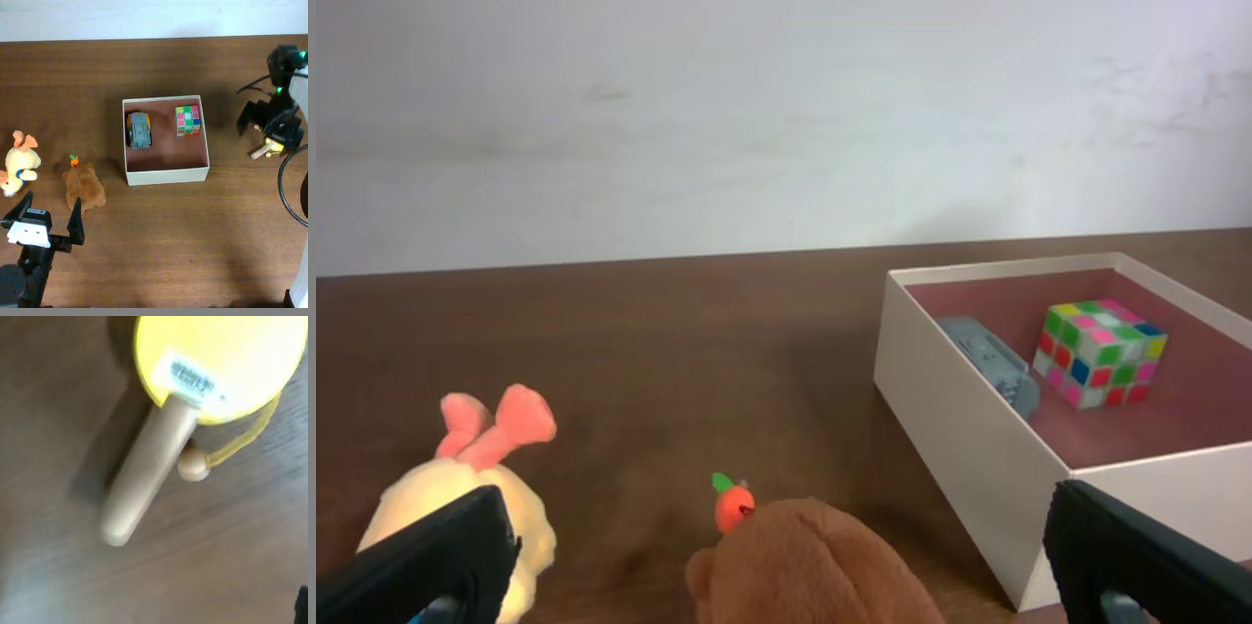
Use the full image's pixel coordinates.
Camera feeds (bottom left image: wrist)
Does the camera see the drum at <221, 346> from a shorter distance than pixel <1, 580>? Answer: yes
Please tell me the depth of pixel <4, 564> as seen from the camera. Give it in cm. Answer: approx. 16.3 centimetres
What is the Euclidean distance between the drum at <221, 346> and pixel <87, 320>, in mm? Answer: approx. 41 millimetres
